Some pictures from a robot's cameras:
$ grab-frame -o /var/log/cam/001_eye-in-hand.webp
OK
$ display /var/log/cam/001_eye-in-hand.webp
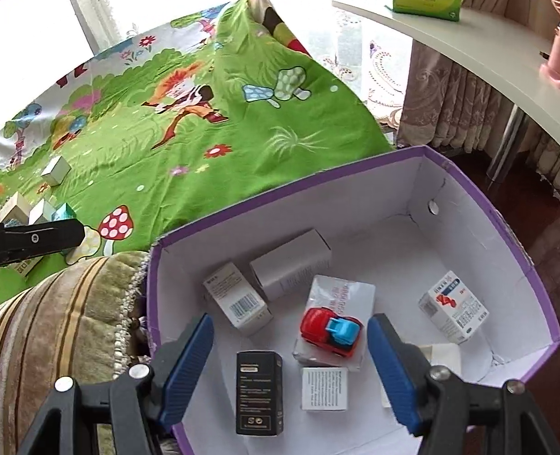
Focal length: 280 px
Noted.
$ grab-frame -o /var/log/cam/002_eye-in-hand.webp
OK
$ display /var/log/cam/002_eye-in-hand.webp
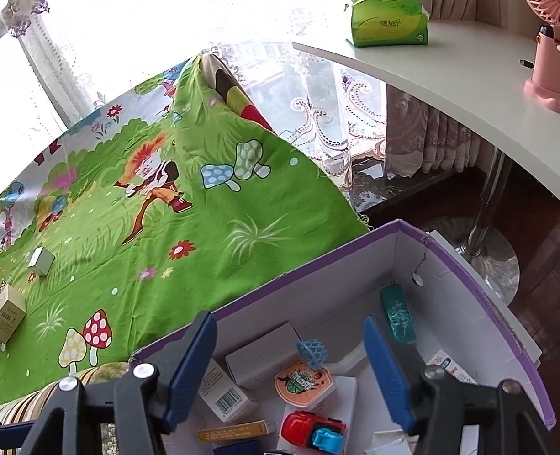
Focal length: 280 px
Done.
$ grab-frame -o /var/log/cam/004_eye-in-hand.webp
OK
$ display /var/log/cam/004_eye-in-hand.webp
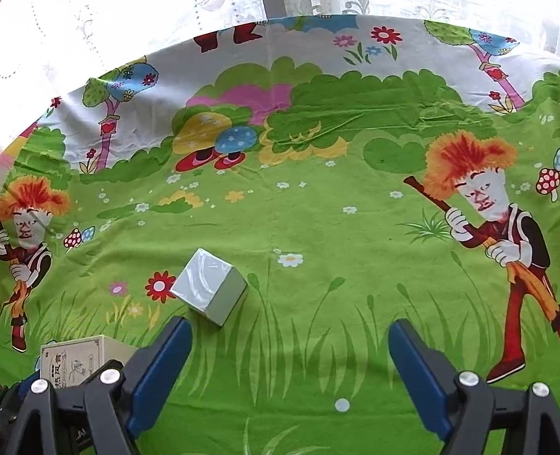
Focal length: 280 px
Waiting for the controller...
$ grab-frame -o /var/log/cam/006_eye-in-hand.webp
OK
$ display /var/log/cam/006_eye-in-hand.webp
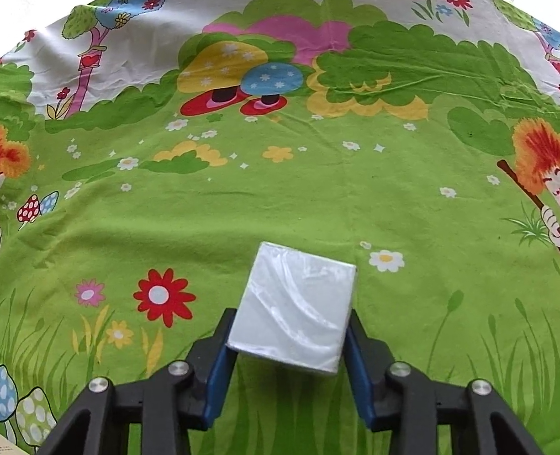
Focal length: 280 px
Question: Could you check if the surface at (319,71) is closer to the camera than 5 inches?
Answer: nope

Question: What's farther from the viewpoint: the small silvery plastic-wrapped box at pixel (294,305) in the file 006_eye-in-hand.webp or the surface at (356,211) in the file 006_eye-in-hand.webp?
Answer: the surface at (356,211) in the file 006_eye-in-hand.webp

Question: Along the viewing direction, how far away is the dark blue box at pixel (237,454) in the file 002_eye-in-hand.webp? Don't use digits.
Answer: nine inches

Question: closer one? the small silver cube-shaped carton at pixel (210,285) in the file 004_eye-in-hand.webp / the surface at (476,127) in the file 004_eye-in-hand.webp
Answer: the small silver cube-shaped carton at pixel (210,285) in the file 004_eye-in-hand.webp

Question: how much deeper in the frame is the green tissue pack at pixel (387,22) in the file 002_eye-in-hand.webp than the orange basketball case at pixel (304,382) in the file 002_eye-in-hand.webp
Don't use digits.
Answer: four inches

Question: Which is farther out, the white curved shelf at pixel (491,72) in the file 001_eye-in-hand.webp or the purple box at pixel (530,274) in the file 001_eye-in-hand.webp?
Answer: the white curved shelf

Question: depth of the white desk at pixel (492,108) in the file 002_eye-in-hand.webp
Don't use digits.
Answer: eight inches

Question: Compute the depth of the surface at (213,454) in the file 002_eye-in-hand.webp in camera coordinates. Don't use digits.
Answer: nine inches

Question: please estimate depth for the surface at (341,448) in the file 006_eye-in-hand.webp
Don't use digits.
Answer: four inches

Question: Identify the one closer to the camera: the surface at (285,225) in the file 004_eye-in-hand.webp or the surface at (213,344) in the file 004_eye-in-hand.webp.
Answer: the surface at (213,344) in the file 004_eye-in-hand.webp

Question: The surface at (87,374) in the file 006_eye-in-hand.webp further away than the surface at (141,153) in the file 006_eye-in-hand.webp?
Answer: nope

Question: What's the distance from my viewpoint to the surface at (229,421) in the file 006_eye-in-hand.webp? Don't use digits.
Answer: four inches

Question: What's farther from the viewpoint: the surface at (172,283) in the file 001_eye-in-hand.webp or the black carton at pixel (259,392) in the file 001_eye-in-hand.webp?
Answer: the surface at (172,283) in the file 001_eye-in-hand.webp

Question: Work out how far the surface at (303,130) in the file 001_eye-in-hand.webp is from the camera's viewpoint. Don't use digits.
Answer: twelve inches

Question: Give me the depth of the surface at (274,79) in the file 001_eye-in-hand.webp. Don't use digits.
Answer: fourteen inches

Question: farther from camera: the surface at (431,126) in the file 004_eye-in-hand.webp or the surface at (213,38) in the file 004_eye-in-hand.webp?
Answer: the surface at (213,38) in the file 004_eye-in-hand.webp

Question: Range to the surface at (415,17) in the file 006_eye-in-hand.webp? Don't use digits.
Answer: eight inches

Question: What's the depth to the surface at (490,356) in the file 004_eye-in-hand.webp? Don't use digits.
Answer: six inches

